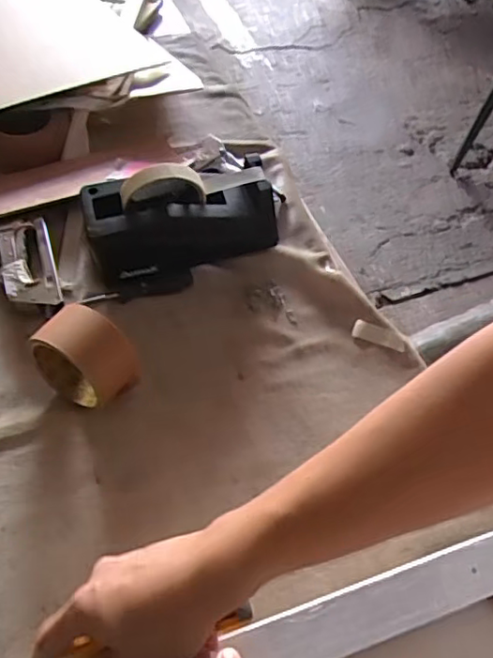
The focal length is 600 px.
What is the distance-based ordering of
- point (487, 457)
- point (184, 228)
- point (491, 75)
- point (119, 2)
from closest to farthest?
point (487, 457) → point (184, 228) → point (119, 2) → point (491, 75)

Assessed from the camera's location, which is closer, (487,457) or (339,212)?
(487,457)

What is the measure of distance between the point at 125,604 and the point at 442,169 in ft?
6.387

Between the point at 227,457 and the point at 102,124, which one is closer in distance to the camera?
the point at 227,457

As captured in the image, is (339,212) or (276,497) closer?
(276,497)

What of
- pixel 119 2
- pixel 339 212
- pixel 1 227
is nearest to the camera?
pixel 1 227

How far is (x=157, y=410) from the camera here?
572 mm

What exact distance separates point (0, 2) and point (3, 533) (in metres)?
0.841

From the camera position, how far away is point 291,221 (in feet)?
2.361

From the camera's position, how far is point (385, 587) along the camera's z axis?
47.3cm

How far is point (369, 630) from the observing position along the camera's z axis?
1.492ft

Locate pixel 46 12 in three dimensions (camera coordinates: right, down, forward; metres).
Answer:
(-0.328, -0.518, 0.932)

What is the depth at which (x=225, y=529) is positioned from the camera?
14.53 inches

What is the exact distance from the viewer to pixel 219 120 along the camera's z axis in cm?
85.8

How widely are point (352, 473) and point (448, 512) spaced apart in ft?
0.182

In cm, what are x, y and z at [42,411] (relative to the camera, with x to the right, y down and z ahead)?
(-19.0, 7.6, 56.0)

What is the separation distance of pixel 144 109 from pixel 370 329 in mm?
469

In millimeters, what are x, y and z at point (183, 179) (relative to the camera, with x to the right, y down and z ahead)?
(-63, -150, 589)

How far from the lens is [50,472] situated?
526 mm

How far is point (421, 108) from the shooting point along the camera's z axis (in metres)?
2.277

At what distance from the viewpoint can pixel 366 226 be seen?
184.8 cm

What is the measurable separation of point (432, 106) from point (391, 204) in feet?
2.164

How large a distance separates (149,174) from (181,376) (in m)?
0.202
